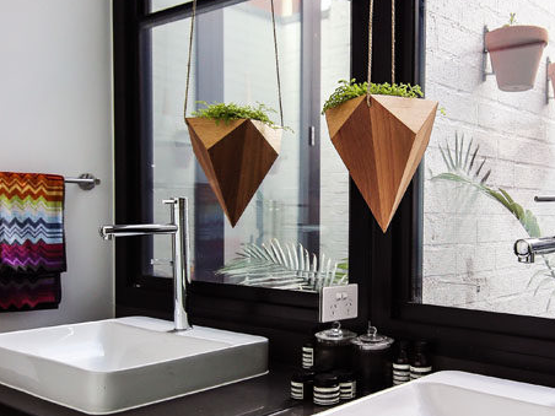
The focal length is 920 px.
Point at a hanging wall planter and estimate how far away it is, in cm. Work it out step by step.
Location: (380, 139)
Endpoints: (375, 85), (388, 226)
Size in the image = √((388 − 375)² + (226 − 85)²) = 142 px
Actual size ≈ 20.8 cm
Distance from the camera = focal length × actual size / size in the image = 920 × 20.8 / 142 = 134.8 cm
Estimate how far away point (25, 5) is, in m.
1.961
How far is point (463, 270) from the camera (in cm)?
158.0
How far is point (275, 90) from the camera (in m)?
1.885
